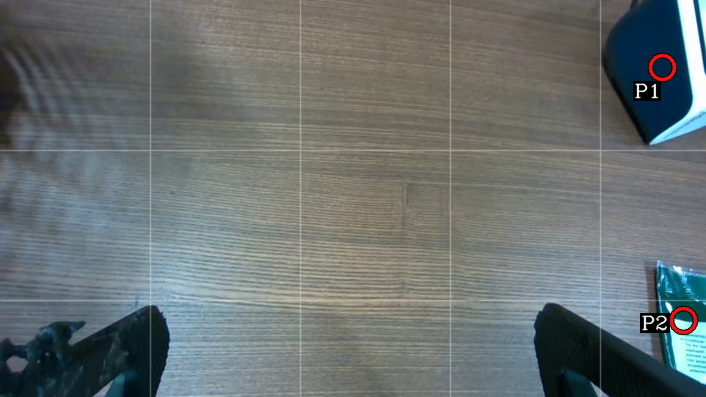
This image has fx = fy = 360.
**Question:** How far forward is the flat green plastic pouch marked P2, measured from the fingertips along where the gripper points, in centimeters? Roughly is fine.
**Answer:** 14 cm along the approach axis.

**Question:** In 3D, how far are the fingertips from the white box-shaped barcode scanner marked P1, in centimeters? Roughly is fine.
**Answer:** approx 35 cm

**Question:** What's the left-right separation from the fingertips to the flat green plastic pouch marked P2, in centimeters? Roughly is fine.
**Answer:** Probably 26 cm right.

